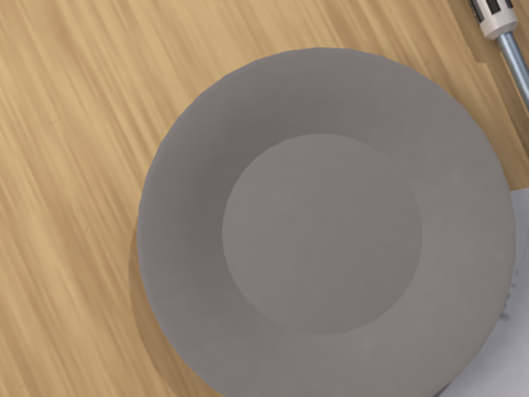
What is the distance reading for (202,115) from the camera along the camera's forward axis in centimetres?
24.9

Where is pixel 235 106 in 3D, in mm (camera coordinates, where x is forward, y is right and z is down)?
(252, -13, -44)

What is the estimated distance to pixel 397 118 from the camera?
0.839 feet

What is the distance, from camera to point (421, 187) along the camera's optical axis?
0.259m

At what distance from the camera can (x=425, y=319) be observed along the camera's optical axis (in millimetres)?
249

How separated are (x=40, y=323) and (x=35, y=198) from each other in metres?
0.061

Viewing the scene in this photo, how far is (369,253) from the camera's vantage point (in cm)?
25.8

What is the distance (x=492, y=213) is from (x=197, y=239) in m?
0.137

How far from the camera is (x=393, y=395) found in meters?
0.238

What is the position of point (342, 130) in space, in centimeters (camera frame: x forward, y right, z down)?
(26.2, 3.8, -3.3)

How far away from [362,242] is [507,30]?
12.4cm

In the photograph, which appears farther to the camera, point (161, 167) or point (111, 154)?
point (111, 154)

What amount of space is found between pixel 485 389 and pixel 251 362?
0.373 feet

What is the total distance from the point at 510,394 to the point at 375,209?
109 millimetres

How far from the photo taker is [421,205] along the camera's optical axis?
10.20 inches

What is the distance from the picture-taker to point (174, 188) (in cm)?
24.9

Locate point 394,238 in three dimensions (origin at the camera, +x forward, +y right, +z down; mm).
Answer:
(258, 63, 19)

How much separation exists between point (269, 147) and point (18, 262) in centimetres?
13.5

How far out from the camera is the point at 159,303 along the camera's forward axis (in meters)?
0.240

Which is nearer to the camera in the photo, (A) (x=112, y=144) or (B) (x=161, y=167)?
(B) (x=161, y=167)
